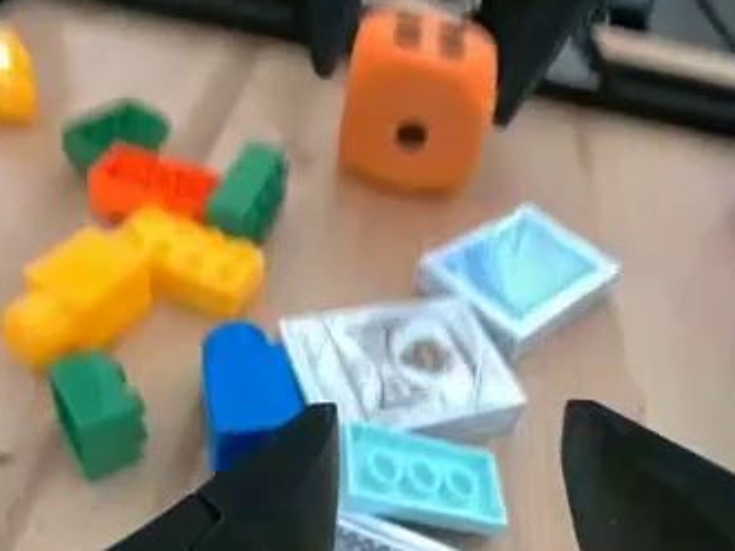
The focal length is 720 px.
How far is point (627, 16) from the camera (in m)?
2.053
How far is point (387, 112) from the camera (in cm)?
39.1
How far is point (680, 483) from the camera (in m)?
0.075
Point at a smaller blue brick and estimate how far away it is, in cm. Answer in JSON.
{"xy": [416, 478], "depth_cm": 26.5}
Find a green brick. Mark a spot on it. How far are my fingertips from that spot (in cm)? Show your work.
Where the fingertips would meet: pixel (450, 427), depth ≈ 10.9 cm
Green brick: pixel (96, 401), depth ≈ 24.5 cm
Ahead = object depth - fingertip depth = 24.5 - 10.9 = 13.6 cm
Right of the fingertips ≈ -10.8 cm
Down from the fingertips ≈ 1.4 cm
Total distance = sqrt(ahead^2 + right^2 + down^2) = sqrt(13.6^2 + (-10.8)^2 + 1.4^2) = 17.4 cm
